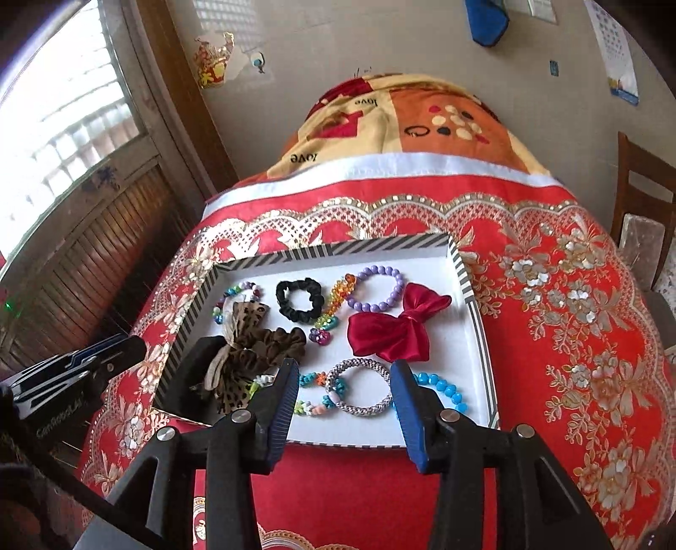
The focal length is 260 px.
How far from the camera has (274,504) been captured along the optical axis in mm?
168

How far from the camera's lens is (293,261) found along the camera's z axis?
0.339 m

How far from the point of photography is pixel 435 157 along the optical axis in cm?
34.9

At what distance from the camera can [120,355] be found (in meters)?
0.119

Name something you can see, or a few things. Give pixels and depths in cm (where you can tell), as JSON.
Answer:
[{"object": "red bow", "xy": [391, 328], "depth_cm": 23.3}, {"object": "leopard bow", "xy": [241, 359], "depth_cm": 24.6}, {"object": "silver bracelet", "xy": [359, 391]}, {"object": "black scrunchie", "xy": [300, 299], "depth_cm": 31.3}, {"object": "purple bead bracelet", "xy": [375, 289]}, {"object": "blue bead bracelet", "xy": [447, 391]}]

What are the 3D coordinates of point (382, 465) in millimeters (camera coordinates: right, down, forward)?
(33, 131, 176)

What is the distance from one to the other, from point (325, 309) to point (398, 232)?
0.149 m

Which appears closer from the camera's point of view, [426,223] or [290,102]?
[426,223]

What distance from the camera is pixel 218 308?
33.2 centimetres

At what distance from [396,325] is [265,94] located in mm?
729

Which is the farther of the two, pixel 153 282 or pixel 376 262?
pixel 153 282

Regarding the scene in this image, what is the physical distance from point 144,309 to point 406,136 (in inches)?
23.68

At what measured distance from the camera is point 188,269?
44.3 centimetres

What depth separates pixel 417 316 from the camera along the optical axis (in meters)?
0.235

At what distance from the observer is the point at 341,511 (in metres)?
0.156

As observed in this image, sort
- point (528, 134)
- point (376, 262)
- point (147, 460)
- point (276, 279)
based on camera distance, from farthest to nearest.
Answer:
point (528, 134)
point (276, 279)
point (376, 262)
point (147, 460)

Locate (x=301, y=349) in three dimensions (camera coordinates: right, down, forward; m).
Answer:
(-0.037, 0.048, 0.247)

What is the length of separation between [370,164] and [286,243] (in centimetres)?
18.6
